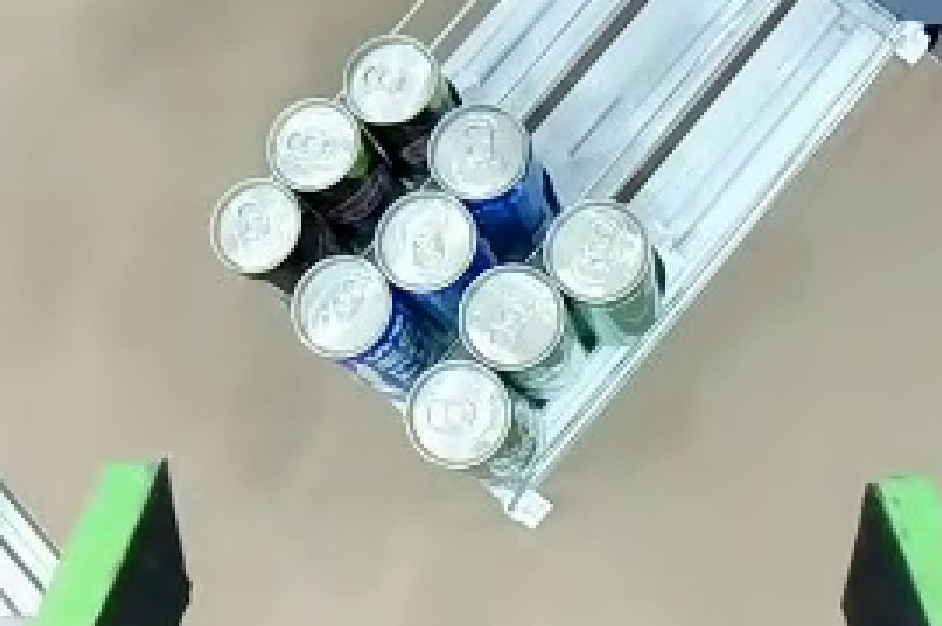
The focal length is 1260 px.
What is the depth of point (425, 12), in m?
0.814
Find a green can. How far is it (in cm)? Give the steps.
Pixel: (604, 257)
Opposite edges: (564, 298), (651, 246)
Apparent span = sqrt((651 - 564)^2 + (298 - 246)^2) = 101 px
Physical span ≈ 4.9 cm
Depth = focal length * physical span / apparent span = 1260 * 4.9 / 101 = 61.1 cm
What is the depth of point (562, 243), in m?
0.608
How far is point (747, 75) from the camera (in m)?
0.759
